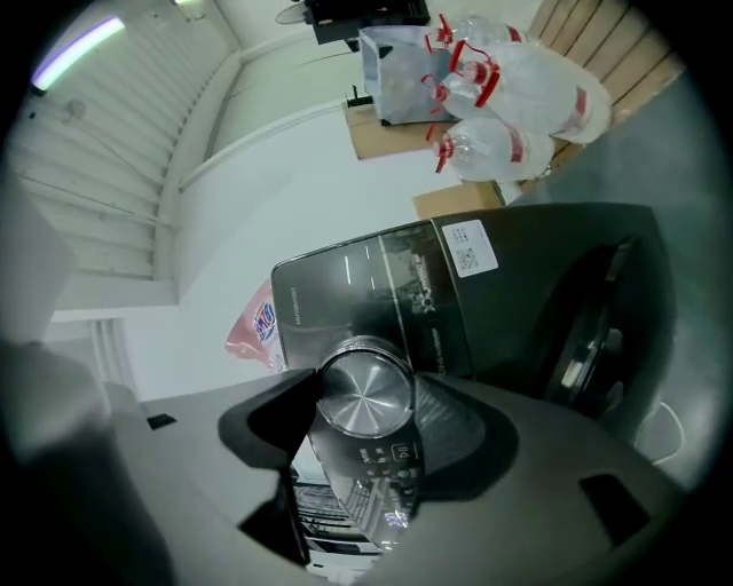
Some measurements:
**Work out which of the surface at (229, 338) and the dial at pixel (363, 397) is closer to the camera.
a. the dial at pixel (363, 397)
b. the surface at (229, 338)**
a. the dial at pixel (363, 397)

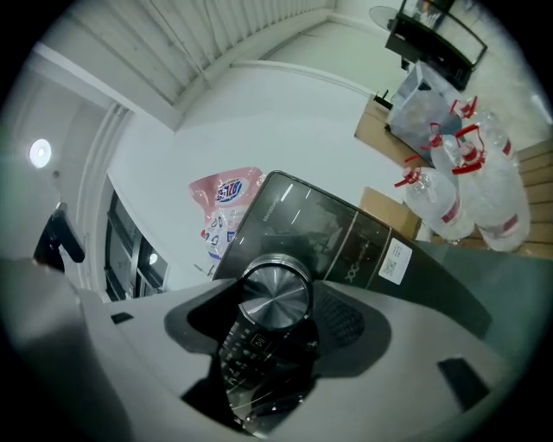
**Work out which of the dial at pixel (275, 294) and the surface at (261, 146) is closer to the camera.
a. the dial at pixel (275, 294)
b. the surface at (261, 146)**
a. the dial at pixel (275, 294)

